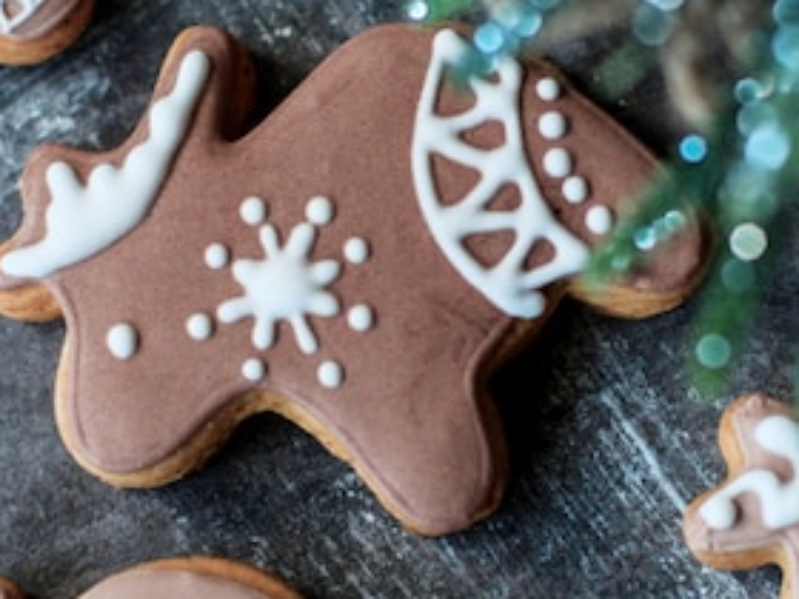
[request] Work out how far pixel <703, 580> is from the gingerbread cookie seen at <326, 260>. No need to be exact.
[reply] Approx. 64 millimetres
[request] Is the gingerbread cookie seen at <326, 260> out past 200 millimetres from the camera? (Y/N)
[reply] Y
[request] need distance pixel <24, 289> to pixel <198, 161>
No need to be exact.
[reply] Approx. 28 millimetres
